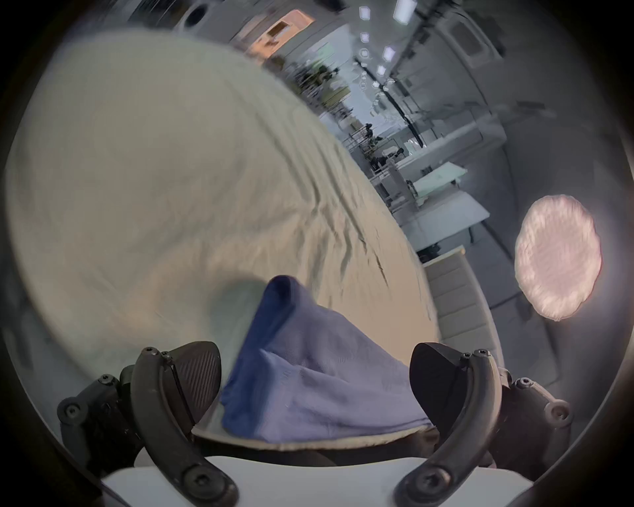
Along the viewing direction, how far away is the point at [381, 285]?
40.9 cm
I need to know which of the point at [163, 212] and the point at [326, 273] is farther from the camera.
the point at [326, 273]
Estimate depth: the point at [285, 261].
19.4 cm
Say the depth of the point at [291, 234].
21.9 cm
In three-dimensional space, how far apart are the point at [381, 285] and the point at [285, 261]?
28.7 cm
